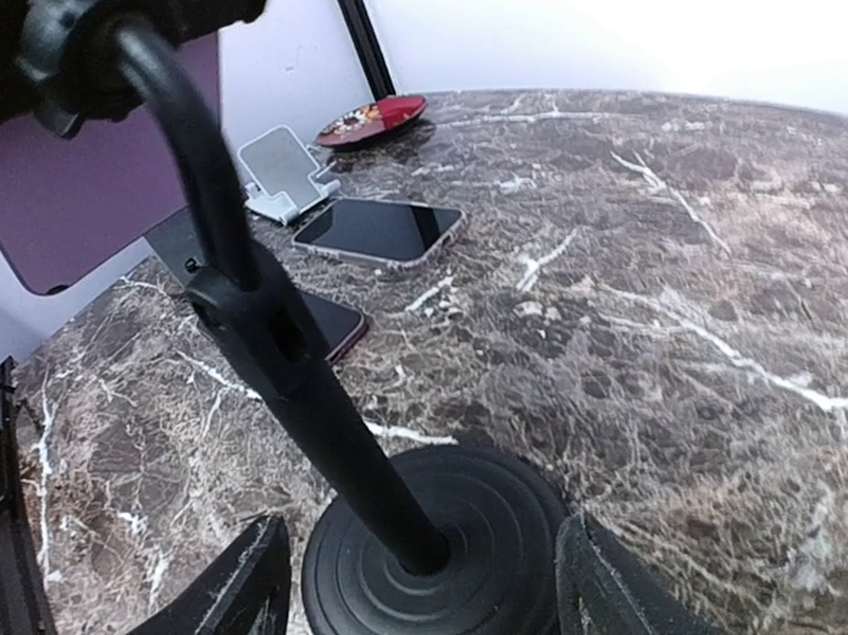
[request] How far do the arm's fingertips sit from the phone seen at (392, 235)? Report lengths in cm. A rough figure will do.
[reply] 30cm
[request] How far do the arm's fingertips sit from the stand seen at (432, 542)? Report lengths in cm. A rough figure will do.
[reply] 7cm
